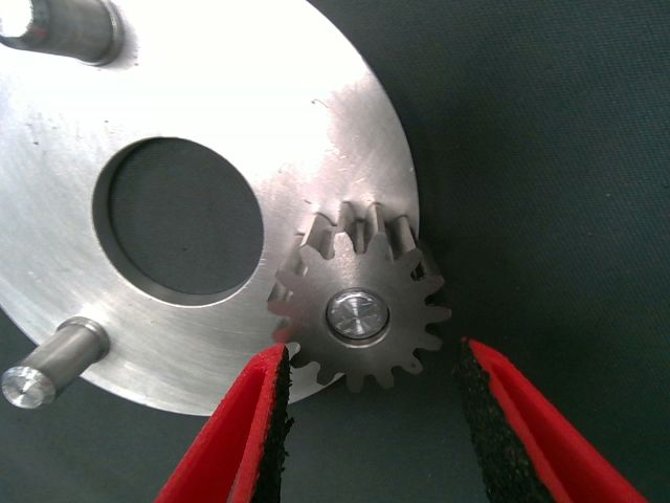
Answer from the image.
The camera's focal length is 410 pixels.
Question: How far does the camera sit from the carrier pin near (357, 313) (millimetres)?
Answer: 92 millimetres

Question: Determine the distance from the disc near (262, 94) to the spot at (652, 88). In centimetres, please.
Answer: 10 centimetres

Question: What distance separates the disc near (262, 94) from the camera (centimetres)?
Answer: 10 centimetres

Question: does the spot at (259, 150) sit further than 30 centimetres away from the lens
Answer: No

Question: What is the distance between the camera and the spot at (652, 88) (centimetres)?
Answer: 10 centimetres

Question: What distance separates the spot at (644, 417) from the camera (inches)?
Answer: 5 inches

